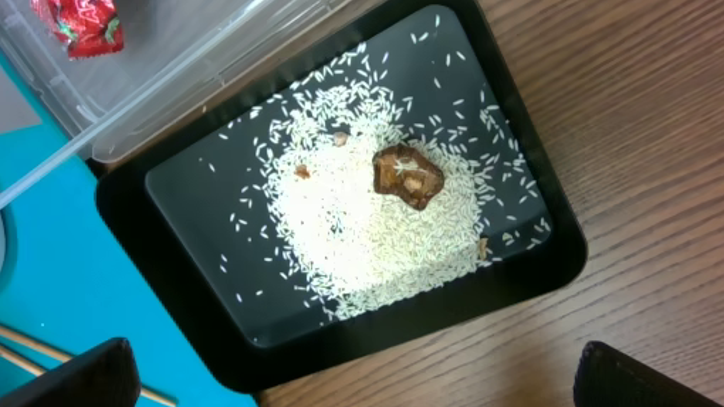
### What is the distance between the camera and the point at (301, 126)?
30.0cm

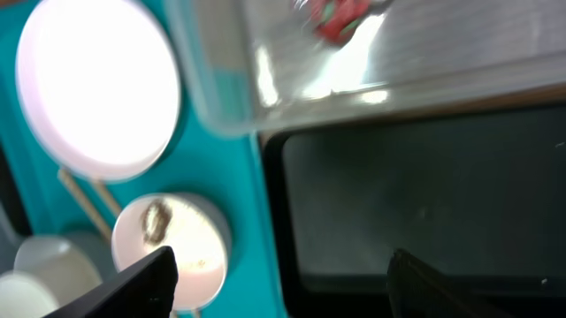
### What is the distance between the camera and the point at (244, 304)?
32.4cm

